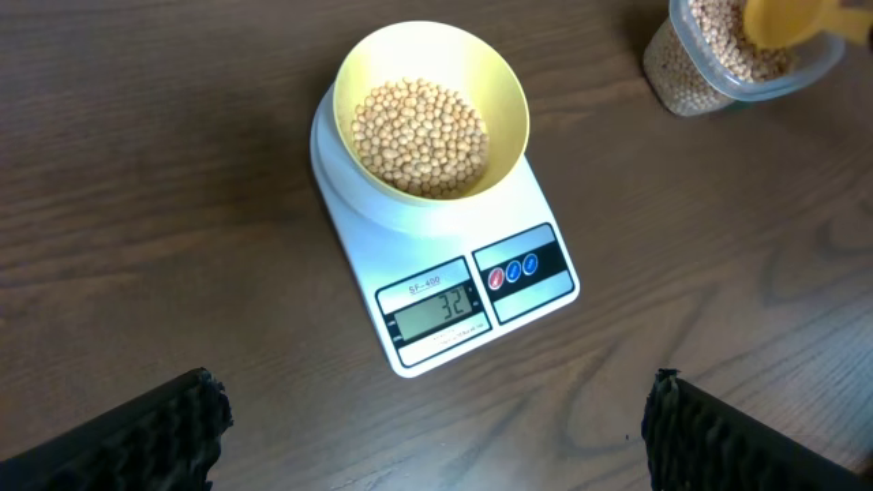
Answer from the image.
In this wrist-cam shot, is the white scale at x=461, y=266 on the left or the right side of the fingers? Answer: right
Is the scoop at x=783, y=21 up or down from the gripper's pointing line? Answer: up
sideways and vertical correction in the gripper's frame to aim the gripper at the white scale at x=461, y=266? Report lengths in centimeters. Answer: right by 1.5 centimeters; down by 7.5 centimeters
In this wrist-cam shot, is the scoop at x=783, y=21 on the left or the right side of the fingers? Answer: right
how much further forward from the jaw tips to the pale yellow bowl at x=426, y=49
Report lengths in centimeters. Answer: 24.1 centimeters
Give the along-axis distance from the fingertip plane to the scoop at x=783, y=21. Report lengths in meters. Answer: 0.331 meters
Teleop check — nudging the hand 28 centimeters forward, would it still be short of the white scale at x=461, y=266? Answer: no
